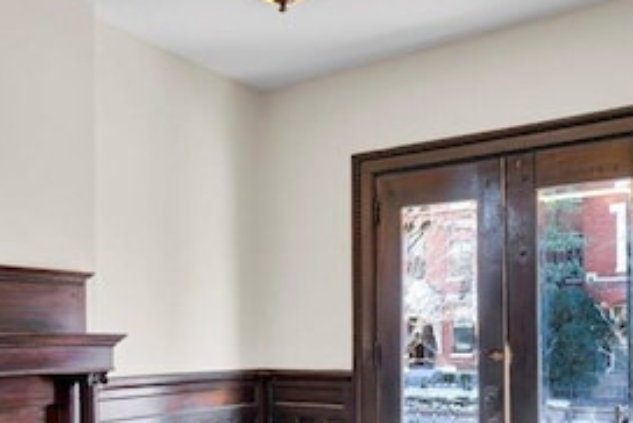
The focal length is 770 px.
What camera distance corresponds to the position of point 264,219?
575 cm

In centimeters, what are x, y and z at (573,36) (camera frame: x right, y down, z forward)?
(140, -95, 484)

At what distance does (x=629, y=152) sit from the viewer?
15.1 feet

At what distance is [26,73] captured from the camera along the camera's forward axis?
3805 mm

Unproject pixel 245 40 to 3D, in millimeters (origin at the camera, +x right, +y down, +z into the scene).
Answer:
(-462, -1037, 4946)

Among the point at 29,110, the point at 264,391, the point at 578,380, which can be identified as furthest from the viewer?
the point at 264,391

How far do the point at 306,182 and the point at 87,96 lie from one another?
1.90 metres

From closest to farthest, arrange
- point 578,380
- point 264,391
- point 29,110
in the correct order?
1. point 29,110
2. point 578,380
3. point 264,391

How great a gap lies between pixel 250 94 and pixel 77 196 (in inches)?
83.6

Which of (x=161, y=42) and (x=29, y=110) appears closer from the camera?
(x=29, y=110)

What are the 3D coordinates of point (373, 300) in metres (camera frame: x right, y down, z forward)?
(0.36, 0.60, 5.22)

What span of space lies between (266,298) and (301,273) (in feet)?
1.10

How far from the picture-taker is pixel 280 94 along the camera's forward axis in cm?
586

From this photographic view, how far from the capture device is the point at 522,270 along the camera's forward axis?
475cm

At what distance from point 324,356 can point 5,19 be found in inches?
117

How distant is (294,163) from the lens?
18.7 feet

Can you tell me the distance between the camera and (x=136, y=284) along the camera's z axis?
15.0ft

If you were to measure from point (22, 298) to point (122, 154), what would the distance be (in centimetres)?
131

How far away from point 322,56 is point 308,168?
0.77 m

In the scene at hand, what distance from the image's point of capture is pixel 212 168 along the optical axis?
5399 millimetres

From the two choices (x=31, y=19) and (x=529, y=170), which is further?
(x=529, y=170)

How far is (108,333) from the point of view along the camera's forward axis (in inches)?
161

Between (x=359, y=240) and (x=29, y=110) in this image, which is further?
(x=359, y=240)
